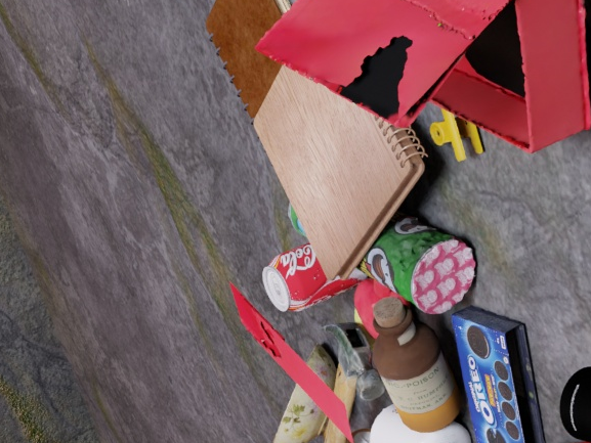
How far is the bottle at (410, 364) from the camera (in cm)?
92.5
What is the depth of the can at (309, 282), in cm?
101.7
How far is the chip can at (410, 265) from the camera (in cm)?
91.9
